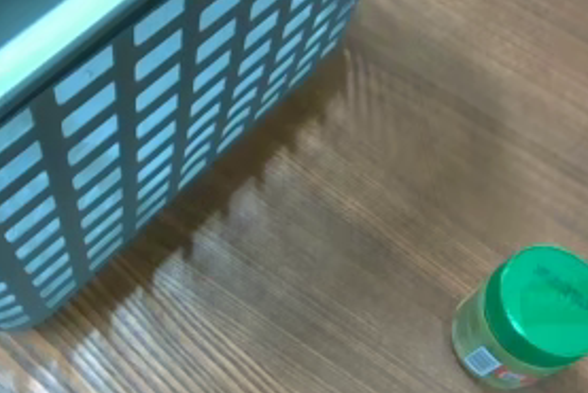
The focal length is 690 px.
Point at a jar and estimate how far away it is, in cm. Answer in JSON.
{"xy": [533, 319], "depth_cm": 37.4}
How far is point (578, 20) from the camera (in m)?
0.611
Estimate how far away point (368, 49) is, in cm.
56.4
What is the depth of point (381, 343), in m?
0.445
